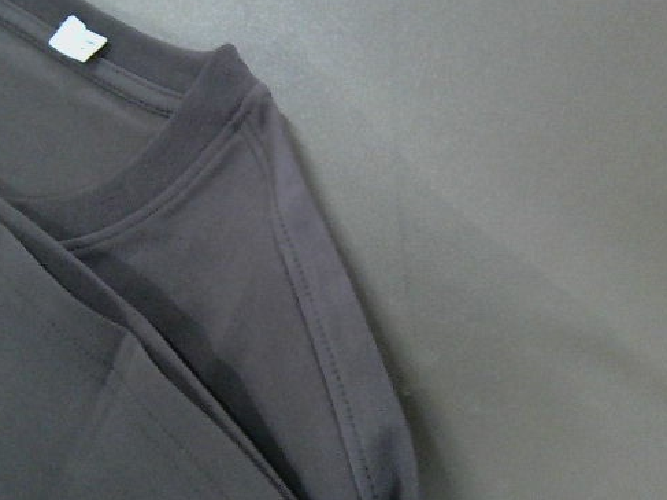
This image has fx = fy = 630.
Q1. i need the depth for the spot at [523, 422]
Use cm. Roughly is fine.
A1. Around 20 cm.

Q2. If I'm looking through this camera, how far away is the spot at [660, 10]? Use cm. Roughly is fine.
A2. Around 20 cm.

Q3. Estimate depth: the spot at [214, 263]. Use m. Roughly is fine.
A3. Around 0.21 m.

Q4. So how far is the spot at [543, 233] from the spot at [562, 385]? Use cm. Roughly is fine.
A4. Around 5 cm.

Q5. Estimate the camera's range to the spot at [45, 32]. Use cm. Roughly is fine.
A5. Around 23 cm.

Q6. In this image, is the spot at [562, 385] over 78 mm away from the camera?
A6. Yep.

